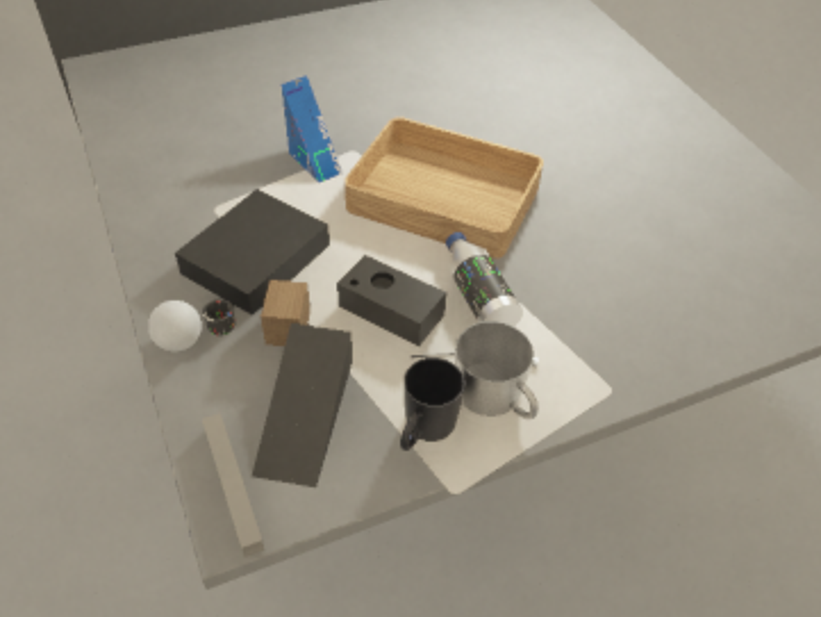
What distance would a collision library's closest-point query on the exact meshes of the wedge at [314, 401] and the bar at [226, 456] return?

1.1 cm

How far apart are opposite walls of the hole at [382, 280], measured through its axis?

3.3 cm

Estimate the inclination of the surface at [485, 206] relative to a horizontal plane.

0°

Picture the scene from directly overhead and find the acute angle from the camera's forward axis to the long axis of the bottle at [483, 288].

22°

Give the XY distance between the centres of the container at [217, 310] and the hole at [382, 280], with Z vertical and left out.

22.4 cm

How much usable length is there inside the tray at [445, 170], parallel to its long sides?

25.6 cm

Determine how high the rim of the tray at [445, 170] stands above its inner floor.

4.8 cm

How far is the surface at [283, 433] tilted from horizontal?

17°

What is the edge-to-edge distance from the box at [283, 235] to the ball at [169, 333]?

5.8 cm

